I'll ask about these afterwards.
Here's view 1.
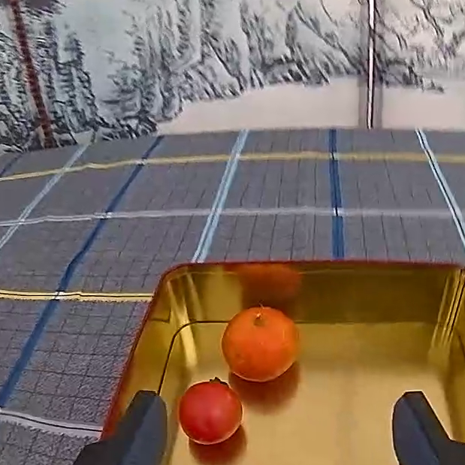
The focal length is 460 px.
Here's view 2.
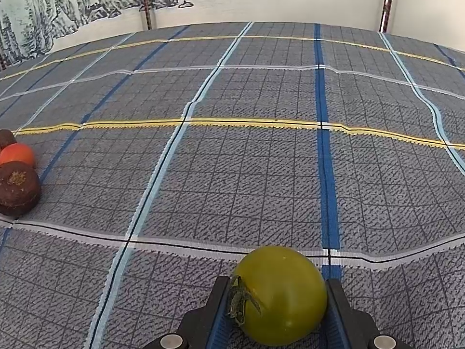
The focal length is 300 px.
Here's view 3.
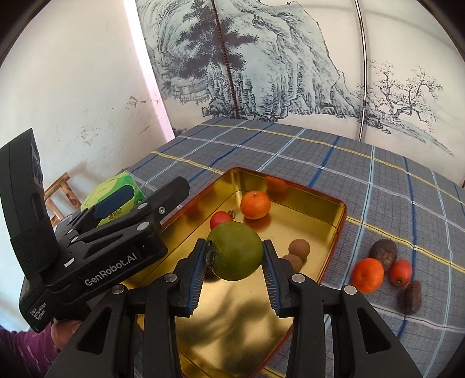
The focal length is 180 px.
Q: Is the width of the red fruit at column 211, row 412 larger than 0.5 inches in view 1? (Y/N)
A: Y.
